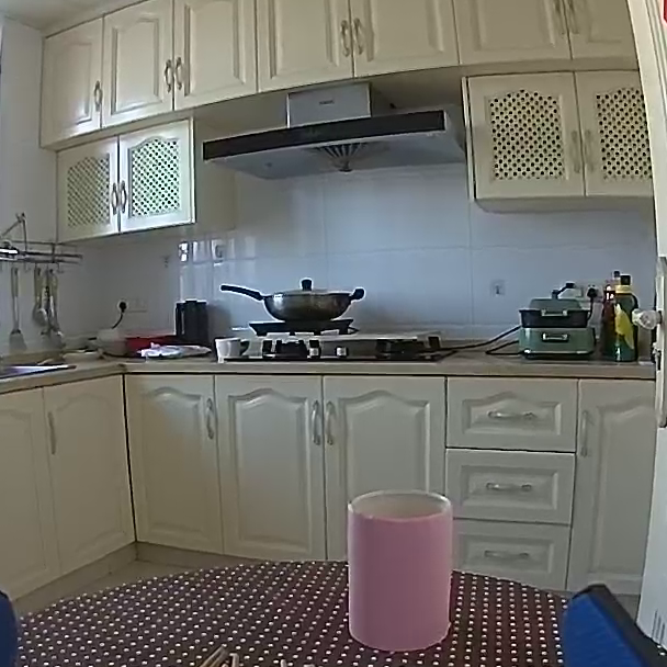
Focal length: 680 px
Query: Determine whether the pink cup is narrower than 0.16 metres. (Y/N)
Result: Y.
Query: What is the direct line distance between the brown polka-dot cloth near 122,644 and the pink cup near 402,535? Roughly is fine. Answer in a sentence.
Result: The direct distance between the brown polka-dot cloth near 122,644 and the pink cup near 402,535 works out to 0.24 metres.
